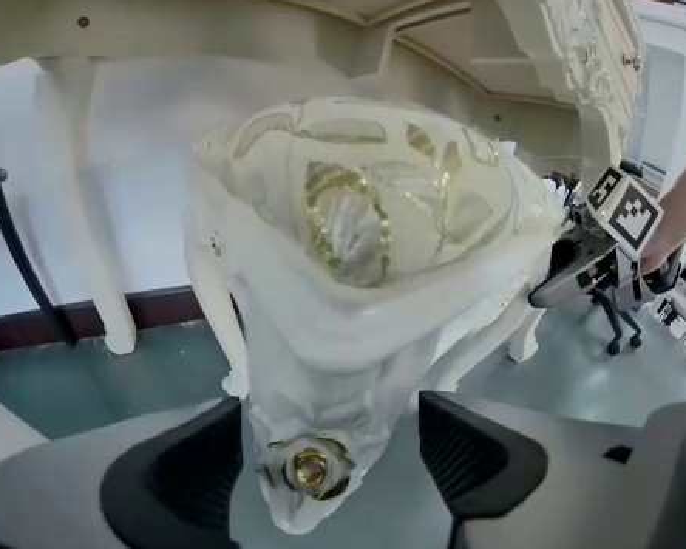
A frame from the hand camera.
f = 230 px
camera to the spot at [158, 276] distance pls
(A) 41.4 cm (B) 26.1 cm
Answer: A
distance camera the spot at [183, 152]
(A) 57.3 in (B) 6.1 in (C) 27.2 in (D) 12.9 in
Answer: D
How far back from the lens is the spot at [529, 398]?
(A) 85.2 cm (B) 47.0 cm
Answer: B
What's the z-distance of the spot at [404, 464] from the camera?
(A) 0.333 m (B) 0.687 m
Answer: A
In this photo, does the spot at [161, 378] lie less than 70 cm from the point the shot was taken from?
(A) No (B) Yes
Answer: B
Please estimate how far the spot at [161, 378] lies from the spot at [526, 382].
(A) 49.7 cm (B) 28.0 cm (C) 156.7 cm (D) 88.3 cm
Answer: D
